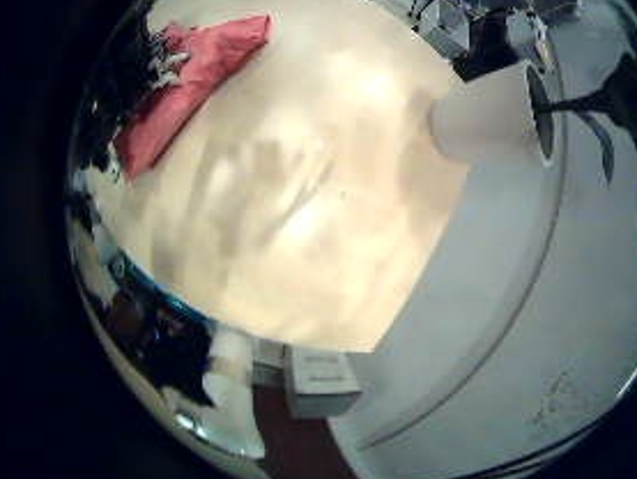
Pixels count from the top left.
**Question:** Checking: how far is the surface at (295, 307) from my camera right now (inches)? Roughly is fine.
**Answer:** Looks like 14in.

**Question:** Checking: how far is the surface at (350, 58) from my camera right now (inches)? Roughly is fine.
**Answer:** Looks like 8in.

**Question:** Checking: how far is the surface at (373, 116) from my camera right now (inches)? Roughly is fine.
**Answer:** Looks like 9in.

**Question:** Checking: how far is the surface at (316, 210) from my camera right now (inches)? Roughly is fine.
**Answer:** Looks like 12in.

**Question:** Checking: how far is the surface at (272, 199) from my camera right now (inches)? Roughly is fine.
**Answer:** Looks like 11in.

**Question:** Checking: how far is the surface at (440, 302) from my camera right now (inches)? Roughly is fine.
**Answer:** Looks like 27in.

